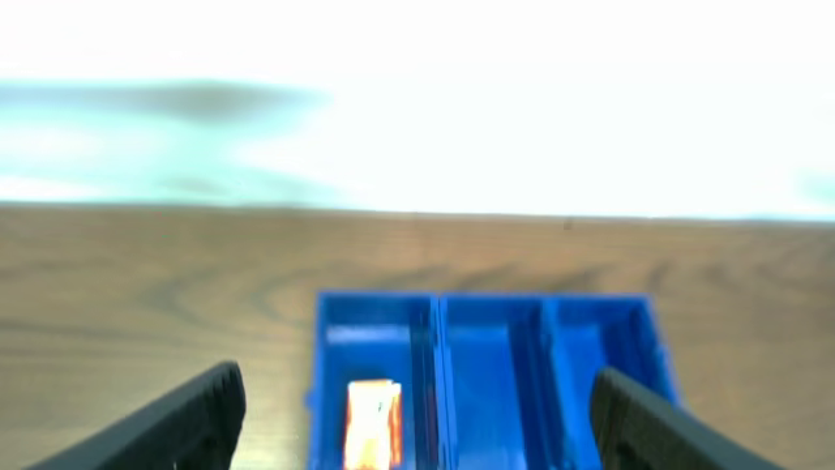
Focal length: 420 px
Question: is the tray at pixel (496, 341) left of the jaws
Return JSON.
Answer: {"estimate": false}

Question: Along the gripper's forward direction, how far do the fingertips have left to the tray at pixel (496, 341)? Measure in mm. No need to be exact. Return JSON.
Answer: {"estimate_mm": 269}

